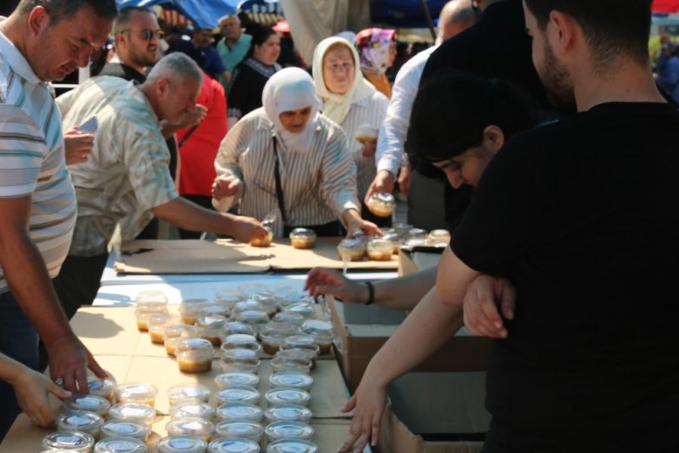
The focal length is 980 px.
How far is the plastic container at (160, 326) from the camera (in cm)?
259.0
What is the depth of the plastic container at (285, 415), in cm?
192.4
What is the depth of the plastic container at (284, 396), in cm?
203.3
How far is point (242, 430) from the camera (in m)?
1.827
